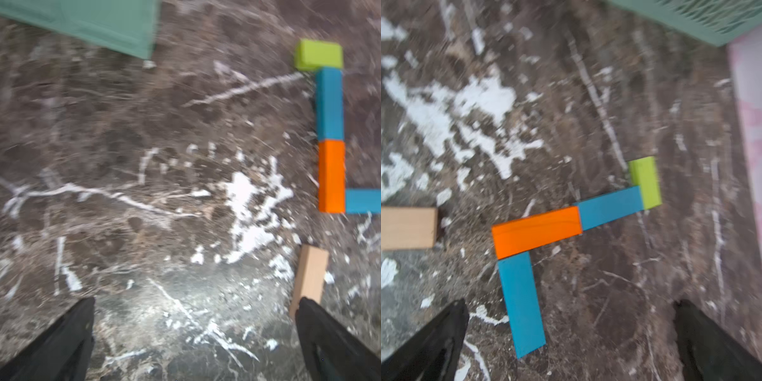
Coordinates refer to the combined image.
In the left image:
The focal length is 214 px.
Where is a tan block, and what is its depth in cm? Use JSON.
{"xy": [310, 277], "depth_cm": 26.7}
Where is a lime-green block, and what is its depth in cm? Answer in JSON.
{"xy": [319, 55], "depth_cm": 27.7}
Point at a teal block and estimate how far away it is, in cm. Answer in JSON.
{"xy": [329, 103], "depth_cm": 27.9}
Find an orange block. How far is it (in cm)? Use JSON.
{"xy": [331, 175], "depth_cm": 27.8}
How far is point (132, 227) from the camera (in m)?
0.24
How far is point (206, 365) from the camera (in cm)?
25.0
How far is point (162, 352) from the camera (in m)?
0.24
